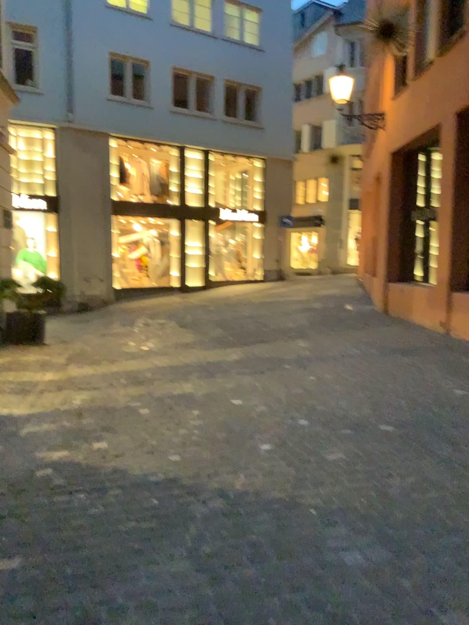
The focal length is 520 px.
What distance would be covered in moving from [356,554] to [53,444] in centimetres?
226

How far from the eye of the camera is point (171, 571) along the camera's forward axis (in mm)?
2082

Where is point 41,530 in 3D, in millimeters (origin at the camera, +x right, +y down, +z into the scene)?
(-901, 1053, 2439)

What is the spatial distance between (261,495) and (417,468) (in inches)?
36.4

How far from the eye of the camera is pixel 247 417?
4.02 m

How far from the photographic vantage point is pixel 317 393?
15.2 feet

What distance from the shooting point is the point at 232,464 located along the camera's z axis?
3111mm

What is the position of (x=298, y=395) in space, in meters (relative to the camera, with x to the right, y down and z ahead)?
(0.57, 0.80, 4.59)

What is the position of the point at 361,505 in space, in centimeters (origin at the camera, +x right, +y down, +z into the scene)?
(62, 98, 254)

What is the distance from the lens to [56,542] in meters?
2.33

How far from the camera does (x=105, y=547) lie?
228cm

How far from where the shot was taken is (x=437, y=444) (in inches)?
129

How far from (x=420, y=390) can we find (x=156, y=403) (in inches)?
90.2

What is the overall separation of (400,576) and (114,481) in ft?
5.29

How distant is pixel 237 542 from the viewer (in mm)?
2256

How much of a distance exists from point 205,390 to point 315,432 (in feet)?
5.07

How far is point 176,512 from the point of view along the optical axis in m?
2.55
